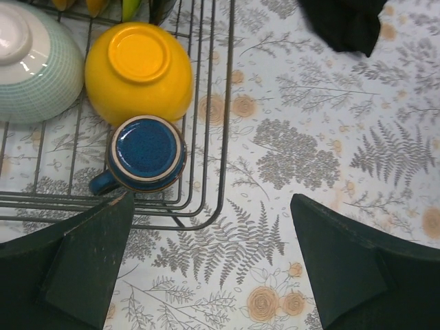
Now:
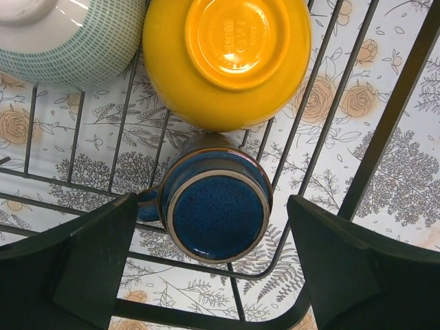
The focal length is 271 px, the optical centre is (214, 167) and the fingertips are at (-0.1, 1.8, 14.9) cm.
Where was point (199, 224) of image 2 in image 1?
[135, 155]
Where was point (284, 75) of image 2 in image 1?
[176, 77]
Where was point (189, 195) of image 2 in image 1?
[124, 136]
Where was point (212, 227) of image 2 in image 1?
[144, 156]
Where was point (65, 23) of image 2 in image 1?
[33, 64]
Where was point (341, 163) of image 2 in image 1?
[247, 150]
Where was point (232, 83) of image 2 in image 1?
[142, 78]
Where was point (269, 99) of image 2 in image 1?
[170, 91]
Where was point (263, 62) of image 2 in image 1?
[158, 66]
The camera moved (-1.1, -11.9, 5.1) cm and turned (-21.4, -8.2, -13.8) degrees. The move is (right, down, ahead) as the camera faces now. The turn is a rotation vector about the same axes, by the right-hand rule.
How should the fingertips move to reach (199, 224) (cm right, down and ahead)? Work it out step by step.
Match in image 1: (135, 155)
Lens distortion: small
With the camera's turn undone = (135, 155) rotated by (21.4, 8.2, 13.8) degrees = (188, 34)
Parallax in y = 34 - 224 = -190 px
Pixels from centre = 34 - 167 = -133 px
Depth = (focal length * move down - pixels from centre * move ahead) / parallax = (271 * (-11.9) - (-133) * 5.1) / (-190) = (-3224.9 - (-678.3)) / (-190) = -2546.6 / (-190) = 13.4 cm
Right of the camera = (x - centre x) * depth / focal length = (199 - 214) * 13.4 / 271 = -0.7 cm
Down from the camera = (y - centre y) * depth / focal length = (224 - 167) * 13.4 / 271 = 2.8 cm
Offset = (right, down, depth) - fingertips = (-0.7, 2.8, 13.4) - (-0.1, 1.8, 14.9) = (-0.6, 1.0, -1.5) cm
Between the fingers? yes
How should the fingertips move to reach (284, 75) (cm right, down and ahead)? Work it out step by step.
Match in image 1: (176, 77)
Lens distortion: small
With the camera's turn undone = (176, 77) rotated by (21.4, 8.2, 13.8) degrees = (253, -60)
Parallax in y = -60 - 75 = -135 px
Pixels from centre = -60 - 167 = -227 px
Depth = (focal length * move down - pixels from centre * move ahead) / parallax = (271 * (-11.9) - (-227) * 5.1) / (-135) = (-3224.9 - (-1157.7)) / (-135) = -2067.2 / (-135) = 15.3 cm
Right of the camera = (x - centre x) * depth / focal length = (284 - 214) * 15.3 / 271 = 4.0 cm
Down from the camera = (y - centre y) * depth / focal length = (75 - 167) * 15.3 / 271 = -5.2 cm
Offset = (right, down, depth) - fingertips = (4.0, -5.2, 15.3) - (-0.1, 1.8, 14.9) = (4.1, -7.0, 0.4) cm
Between the fingers? no
